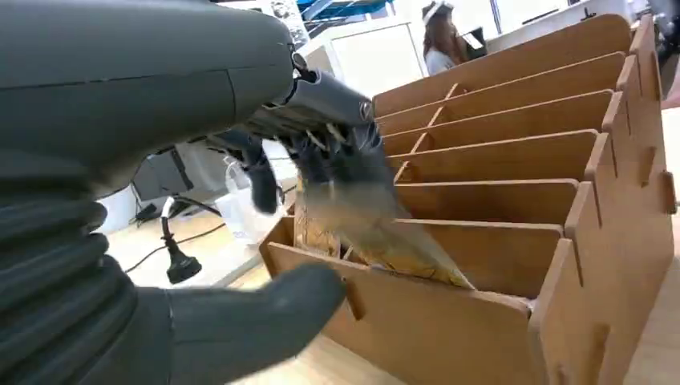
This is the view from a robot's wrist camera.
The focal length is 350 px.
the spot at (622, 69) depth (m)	0.151
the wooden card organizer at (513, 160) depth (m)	0.167
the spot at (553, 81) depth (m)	0.185
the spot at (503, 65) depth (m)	0.226
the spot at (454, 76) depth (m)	0.254
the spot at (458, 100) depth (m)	0.229
